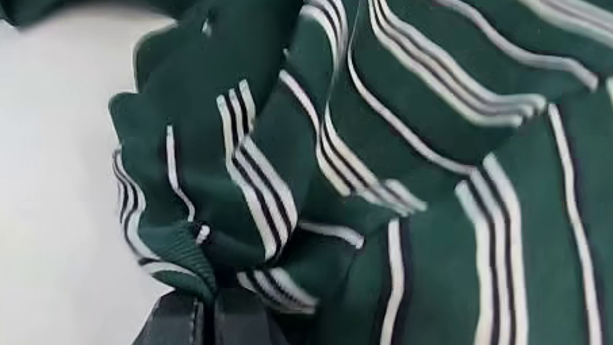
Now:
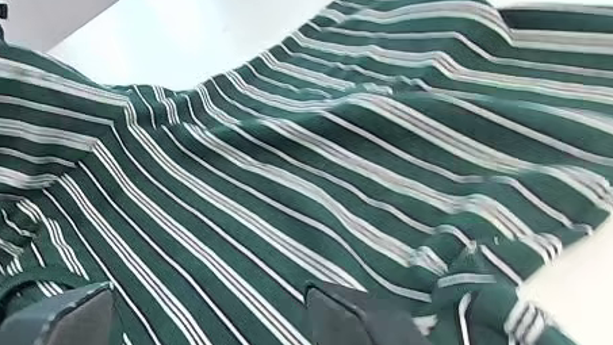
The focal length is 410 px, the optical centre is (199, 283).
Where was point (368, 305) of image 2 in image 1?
on the gripper
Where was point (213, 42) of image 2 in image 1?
out of view
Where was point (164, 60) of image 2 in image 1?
out of view
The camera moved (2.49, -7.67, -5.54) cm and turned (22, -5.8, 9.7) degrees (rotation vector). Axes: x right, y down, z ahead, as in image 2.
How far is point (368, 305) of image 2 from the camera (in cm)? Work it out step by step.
Match in image 1: it moves with the camera, so can't triangulate
Depth by eye ~ 7.8 cm
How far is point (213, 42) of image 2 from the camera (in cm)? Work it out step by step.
Match in image 1: out of view, so can't triangulate
Depth by eye ~ 44.2 cm
